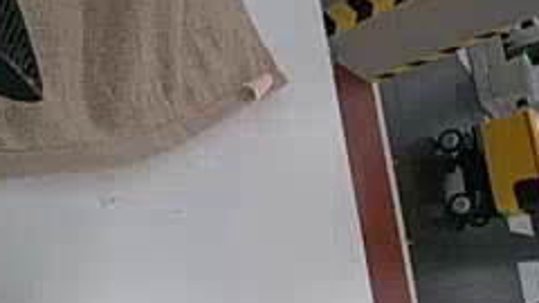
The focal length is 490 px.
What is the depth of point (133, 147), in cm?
28.9
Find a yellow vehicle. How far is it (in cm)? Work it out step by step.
Location: (504, 164)
Edge pixels: (490, 120), (507, 217)
Size in the image = √((507 − 490)² + (217 − 120)²) = 98 px
Physical size ≈ 75.2 cm
Depth = focal length × physical size ÷ size in the image = 490 × 75.2 ÷ 98 = 376.0 cm
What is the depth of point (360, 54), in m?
2.610
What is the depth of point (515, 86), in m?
5.722
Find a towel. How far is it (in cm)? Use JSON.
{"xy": [156, 61], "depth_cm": 31.2}
